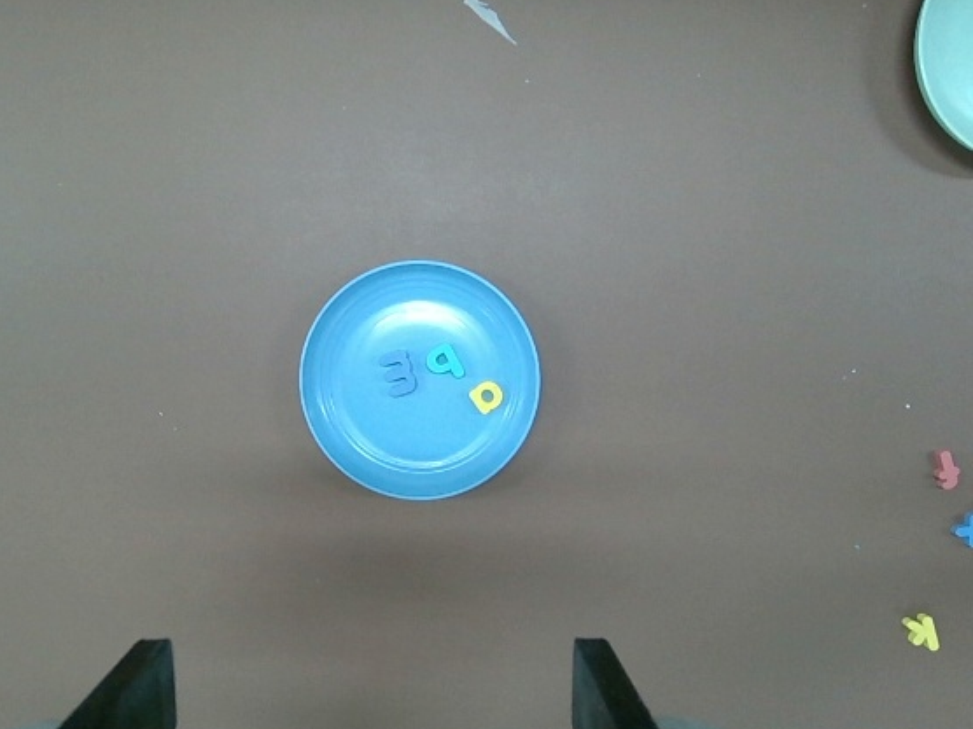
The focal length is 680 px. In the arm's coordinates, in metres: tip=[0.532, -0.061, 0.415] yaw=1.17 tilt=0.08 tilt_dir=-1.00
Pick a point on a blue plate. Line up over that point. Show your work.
Blue plate: at (413, 453)
Where the gripper would land: (429, 396)
Offset right in the image ≈ -0.014 m
Offset up in the image ≈ -0.048 m
Image right, in the arm's axes = (cos(yaw), sin(yaw)) = (cos(1.17), sin(1.17)) = (0.390, 0.921)
Image up, in the arm's axes = (-sin(yaw), cos(yaw)) = (-0.921, 0.390)
Move = offset right · image right + offset up · image up = -0.014 · (0.390, 0.921) + (-0.048) · (-0.921, 0.390) = (0.039, -0.032) m
Target = tip + move = (0.532, -0.061) + (0.039, -0.032) = (0.571, -0.093) m
Length of the move = √(0.039² + (-0.032)²) = 0.050 m
Lined up before the move (within 0.02 m)? 0.050 ≥ 0.02, so no
